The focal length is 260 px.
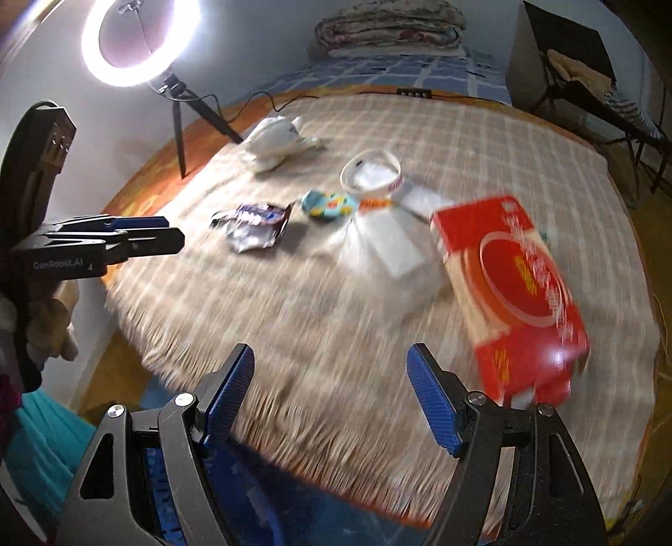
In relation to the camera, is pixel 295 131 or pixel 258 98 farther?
pixel 258 98

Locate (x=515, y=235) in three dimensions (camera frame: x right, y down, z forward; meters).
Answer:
(0.129, -0.030, 0.145)

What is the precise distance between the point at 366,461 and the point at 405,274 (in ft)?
0.42

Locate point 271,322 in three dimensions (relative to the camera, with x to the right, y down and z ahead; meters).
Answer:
(-0.044, 0.032, 0.189)

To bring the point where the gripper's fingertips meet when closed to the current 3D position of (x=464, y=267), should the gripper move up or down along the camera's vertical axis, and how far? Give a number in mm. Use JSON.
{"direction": "up", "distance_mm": 44}

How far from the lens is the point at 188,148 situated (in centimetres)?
52.3

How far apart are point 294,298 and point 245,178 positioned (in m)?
0.21

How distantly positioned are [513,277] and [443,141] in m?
0.22

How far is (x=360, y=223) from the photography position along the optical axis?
202mm

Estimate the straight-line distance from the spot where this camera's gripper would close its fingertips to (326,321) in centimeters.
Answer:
5.1

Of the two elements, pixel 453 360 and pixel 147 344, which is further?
pixel 147 344

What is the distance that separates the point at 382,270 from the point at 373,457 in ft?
0.43

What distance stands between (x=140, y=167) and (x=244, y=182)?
0.65 m

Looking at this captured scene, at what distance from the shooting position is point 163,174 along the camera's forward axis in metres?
0.47

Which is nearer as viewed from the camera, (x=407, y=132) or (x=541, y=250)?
(x=541, y=250)

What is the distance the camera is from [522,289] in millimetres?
129

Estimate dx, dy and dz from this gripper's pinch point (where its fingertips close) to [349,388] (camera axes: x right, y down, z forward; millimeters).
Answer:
(11, 32, 22)

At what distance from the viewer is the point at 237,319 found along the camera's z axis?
0.647 ft

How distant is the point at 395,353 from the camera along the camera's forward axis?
0.16 m

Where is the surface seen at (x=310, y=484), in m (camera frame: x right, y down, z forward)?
(-0.012, 0.129, 0.124)

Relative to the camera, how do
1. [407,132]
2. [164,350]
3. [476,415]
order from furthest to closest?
[407,132] → [164,350] → [476,415]

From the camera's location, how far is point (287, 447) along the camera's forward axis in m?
0.14

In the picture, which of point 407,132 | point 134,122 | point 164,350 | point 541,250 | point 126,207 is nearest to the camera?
point 541,250

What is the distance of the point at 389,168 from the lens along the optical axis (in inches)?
9.16

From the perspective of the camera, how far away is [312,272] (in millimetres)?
202

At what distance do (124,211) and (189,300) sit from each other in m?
0.44

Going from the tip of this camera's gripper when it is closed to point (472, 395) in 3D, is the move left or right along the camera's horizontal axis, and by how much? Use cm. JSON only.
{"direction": "right", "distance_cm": 4.6}
